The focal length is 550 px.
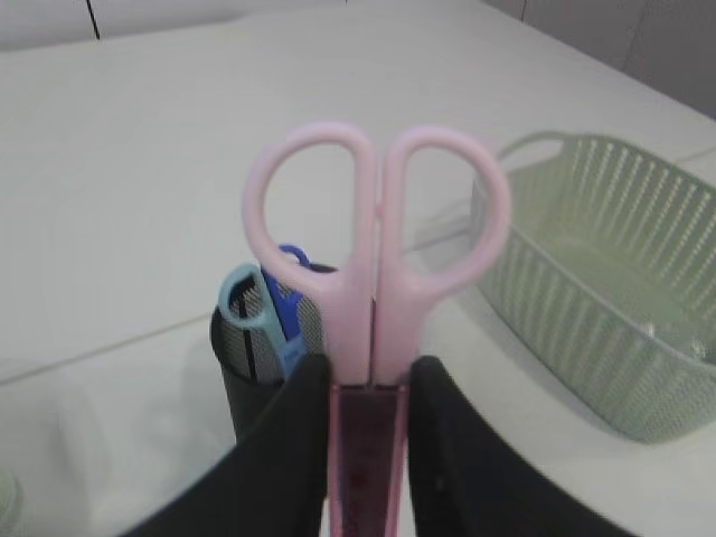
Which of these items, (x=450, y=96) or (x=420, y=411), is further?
(x=450, y=96)

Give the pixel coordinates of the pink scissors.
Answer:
(378, 257)

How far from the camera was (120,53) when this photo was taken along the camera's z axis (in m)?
0.756

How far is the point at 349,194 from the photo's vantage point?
1.730ft

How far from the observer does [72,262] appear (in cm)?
44.4

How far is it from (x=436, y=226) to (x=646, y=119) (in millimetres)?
342

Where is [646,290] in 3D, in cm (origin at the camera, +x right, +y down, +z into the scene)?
(22.7, 3.2, 43.9)

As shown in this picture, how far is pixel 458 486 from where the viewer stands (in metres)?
0.072

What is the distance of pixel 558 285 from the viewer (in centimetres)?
32.7

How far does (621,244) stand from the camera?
0.458 metres

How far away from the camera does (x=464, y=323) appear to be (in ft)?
1.331

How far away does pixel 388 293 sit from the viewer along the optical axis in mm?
108

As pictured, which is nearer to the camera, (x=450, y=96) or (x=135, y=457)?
(x=135, y=457)

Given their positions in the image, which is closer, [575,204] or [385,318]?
[385,318]

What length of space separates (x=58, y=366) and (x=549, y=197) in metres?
0.389

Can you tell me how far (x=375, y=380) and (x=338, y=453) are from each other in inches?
0.68

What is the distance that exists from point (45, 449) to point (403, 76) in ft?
1.922

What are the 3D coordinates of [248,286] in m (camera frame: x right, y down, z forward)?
(-0.057, 0.019, 0.286)
